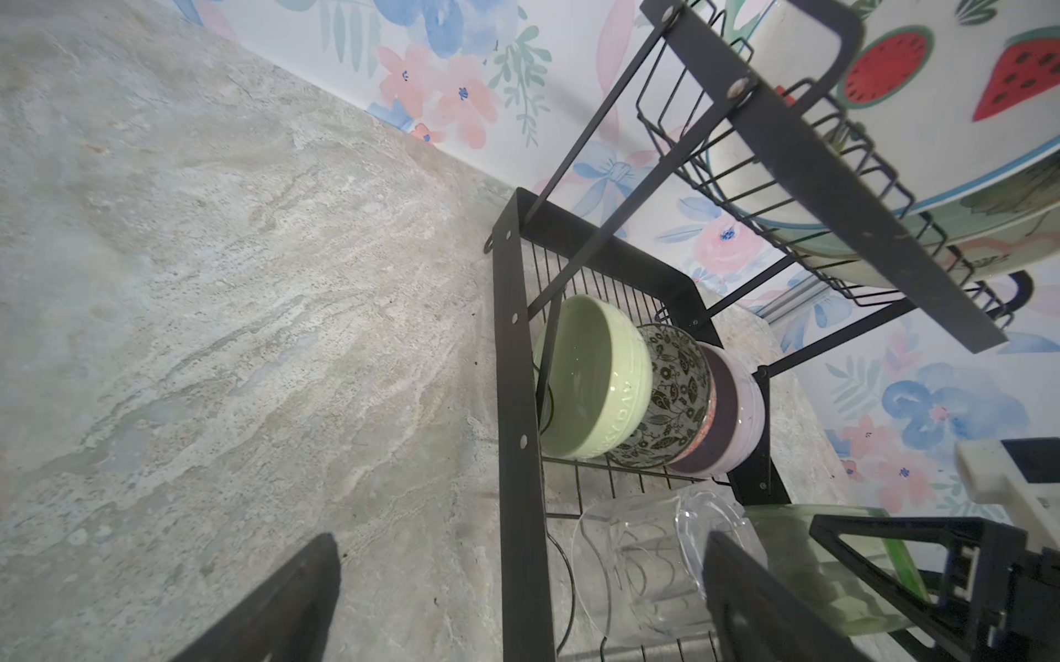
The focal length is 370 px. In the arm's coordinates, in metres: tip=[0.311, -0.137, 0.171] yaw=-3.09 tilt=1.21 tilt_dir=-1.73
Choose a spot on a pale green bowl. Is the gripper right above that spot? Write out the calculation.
Pale green bowl: pixel (598, 325)
Where the gripper would land: (369, 616)
Gap right in the image ≈ 0.091 m
Gap up in the image ≈ 0.150 m
Image right, in the arm's axes = (cos(yaw), sin(yaw)) = (cos(-3.09), sin(-3.09)) = (-0.999, -0.052)
Image up, in the arm's axes = (-sin(yaw), cos(yaw)) = (0.052, -0.999)
Move = gap right × image right + gap up × image up = 0.091 × (-0.999, -0.052) + 0.150 × (0.052, -0.999) = (-0.083, -0.155) m
Goal = tip + move = (0.311, -0.137) + (-0.083, -0.155) = (0.228, -0.292) m
Distance to move = √((-0.083)² + (-0.155)²) = 0.176 m
Lined up (within 0.02 m)? 0.176 ≥ 0.02, so no
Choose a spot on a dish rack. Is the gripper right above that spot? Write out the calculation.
Dish rack: pixel (627, 281)
Where the gripper would land: (369, 616)
Gap right in the image ≈ 0.240 m
Gap up in the image ≈ 0.350 m
Image right, in the arm's axes = (cos(yaw), sin(yaw)) = (cos(-3.09), sin(-3.09)) = (-0.999, -0.052)
Image up, in the arm's axes = (-sin(yaw), cos(yaw)) = (0.052, -0.999)
Move = gap right × image right + gap up × image up = 0.240 × (-0.999, -0.052) + 0.350 × (0.052, -0.999) = (-0.222, -0.362) m
Goal = tip + move = (0.311, -0.137) + (-0.222, -0.362) = (0.089, -0.499) m
Distance to move = √((-0.222)² + (-0.362)²) = 0.425 m
Lined up (within 0.02 m)? 0.425 ≥ 0.02, so no
